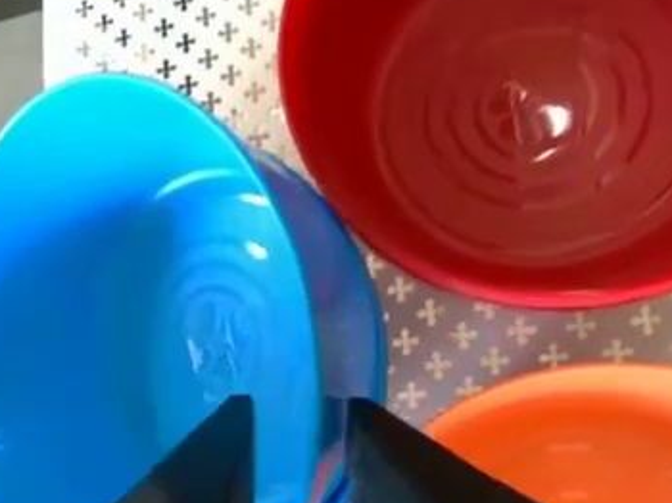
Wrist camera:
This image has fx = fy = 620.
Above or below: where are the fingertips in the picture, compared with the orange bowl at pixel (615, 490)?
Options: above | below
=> above
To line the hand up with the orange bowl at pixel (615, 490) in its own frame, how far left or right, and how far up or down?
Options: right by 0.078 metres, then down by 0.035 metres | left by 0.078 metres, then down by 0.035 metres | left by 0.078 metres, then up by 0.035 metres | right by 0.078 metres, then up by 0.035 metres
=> right by 0.078 metres, then down by 0.035 metres
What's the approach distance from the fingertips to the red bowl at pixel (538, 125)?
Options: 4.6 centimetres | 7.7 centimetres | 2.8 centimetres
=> 7.7 centimetres
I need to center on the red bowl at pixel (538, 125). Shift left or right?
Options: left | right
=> right
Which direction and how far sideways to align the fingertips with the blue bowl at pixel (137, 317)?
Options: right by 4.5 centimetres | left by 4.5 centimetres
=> left by 4.5 centimetres
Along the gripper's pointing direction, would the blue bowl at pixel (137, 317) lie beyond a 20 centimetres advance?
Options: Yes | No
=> No
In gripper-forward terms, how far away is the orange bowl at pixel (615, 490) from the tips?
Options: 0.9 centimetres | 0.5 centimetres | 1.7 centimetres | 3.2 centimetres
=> 3.2 centimetres
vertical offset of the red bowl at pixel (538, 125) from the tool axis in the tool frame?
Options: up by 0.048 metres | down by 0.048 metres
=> up by 0.048 metres
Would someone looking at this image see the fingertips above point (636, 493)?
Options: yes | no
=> yes
